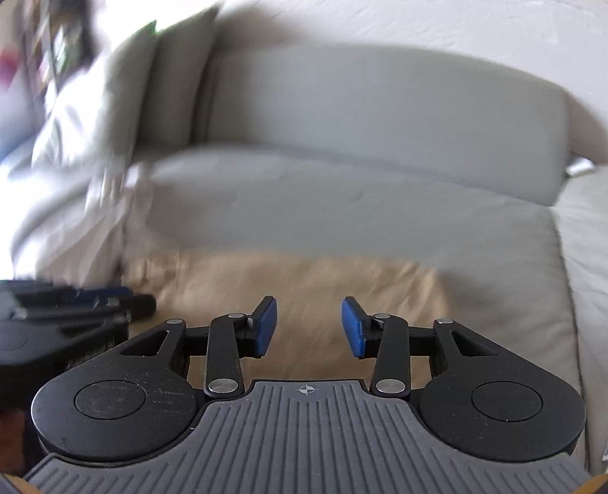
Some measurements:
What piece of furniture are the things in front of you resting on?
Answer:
A grey sofa
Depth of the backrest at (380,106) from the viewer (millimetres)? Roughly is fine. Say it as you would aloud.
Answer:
Four hundred ninety-five millimetres
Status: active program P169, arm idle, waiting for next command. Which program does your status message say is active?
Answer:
The active program is P169.
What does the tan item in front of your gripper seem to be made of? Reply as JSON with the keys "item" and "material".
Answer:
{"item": "tan item", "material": "fabric"}
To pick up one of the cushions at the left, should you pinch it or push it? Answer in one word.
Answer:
Pinch
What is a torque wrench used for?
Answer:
A torque wrench is used to tighten bolts or nuts to a specific torque.
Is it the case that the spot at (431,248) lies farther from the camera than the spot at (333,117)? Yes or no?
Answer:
No
